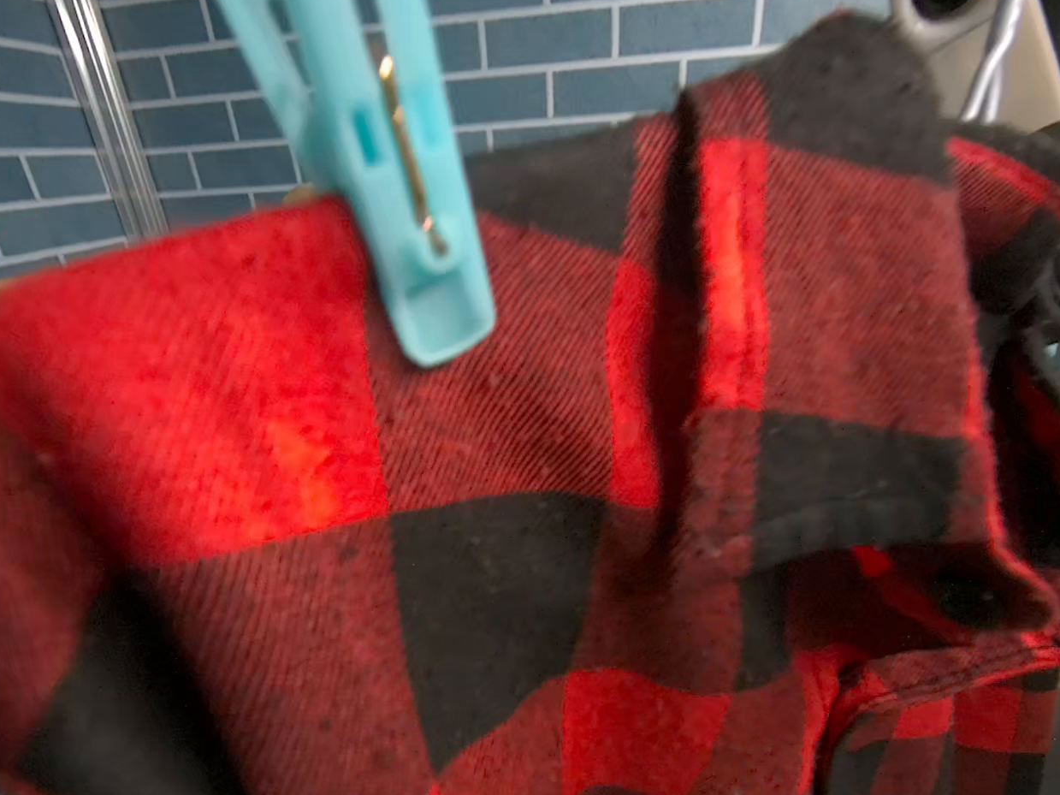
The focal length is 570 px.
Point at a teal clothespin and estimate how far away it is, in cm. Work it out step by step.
Position in the image: (370, 131)
Endpoints: (296, 158), (444, 87)
Size in pixels = sqrt((444 - 296)^2 + (158 - 87)^2) = 164 px
True size: about 1.9 cm
Depth = focal length * true size / size in pixels = 570 * 1.9 / 164 = 6.6 cm
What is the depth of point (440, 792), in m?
0.09
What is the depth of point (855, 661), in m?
0.14
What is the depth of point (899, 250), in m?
0.09
